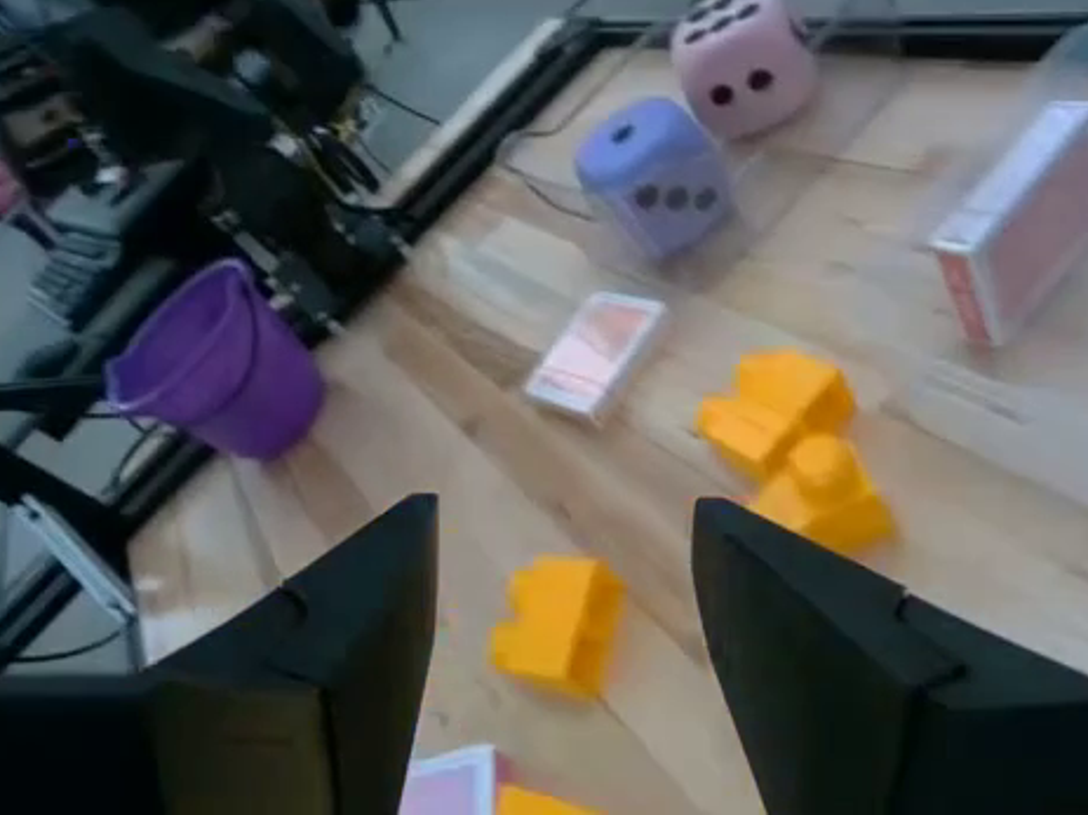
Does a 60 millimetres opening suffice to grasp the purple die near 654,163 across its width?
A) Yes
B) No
B) No
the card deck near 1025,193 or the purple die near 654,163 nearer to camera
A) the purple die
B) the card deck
B) the card deck
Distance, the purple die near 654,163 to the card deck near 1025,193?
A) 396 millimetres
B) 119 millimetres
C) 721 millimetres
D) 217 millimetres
D) 217 millimetres
